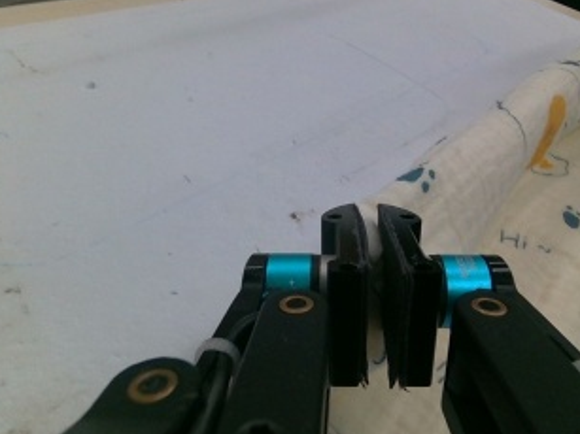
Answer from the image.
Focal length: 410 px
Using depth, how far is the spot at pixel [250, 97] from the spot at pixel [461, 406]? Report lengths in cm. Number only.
23.5
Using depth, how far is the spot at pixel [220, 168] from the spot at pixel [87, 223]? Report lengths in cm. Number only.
6.7
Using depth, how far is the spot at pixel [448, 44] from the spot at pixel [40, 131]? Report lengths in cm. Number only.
32.9
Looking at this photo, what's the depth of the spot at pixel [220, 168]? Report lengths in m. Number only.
0.218
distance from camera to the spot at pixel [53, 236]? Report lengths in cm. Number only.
17.8
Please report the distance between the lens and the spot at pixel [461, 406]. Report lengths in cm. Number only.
6.8
